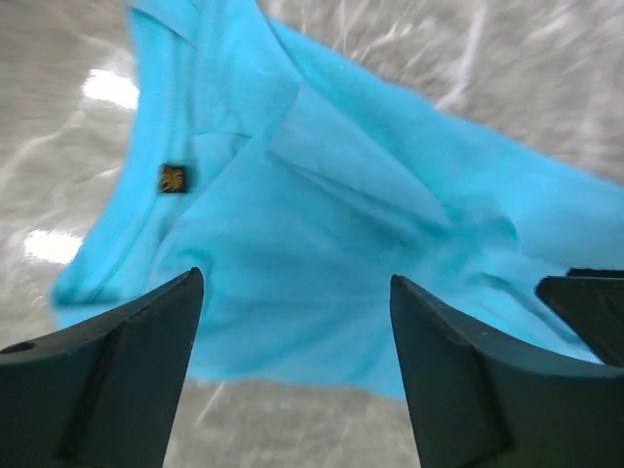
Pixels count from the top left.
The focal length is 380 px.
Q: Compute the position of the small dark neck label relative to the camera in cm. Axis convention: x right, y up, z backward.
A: -7.4, 3.3, -20.7
